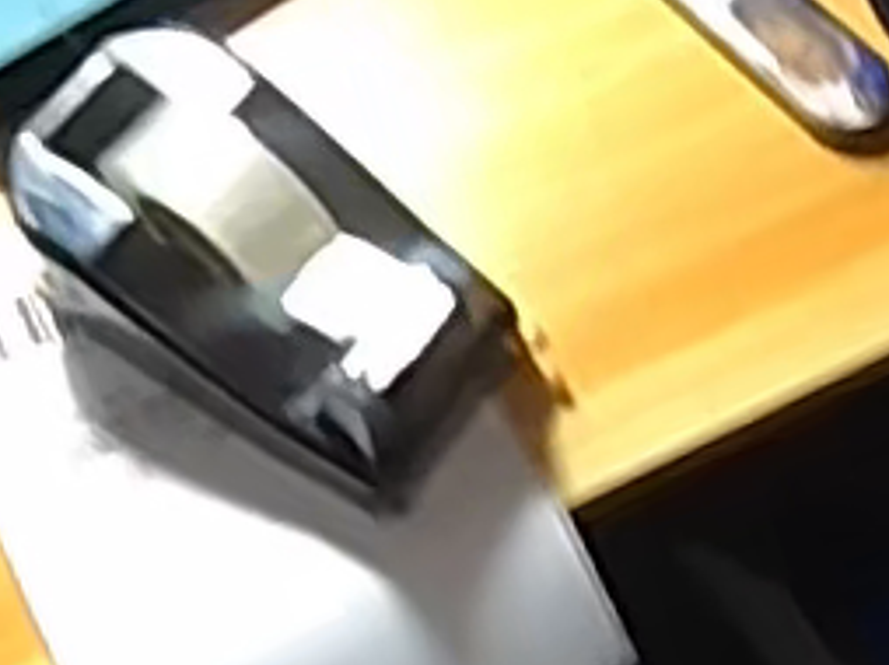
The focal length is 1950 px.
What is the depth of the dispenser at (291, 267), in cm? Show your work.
Opposite edges: (40, 103), (443, 447)
Physical span ≈ 10.8 cm
Span in pixels = sqrt((443 - 40)^2 + (447 - 103)^2) = 530 px
Distance = focal length * physical span / span in pixels = 1950 * 10.8 / 530 = 39.7 cm
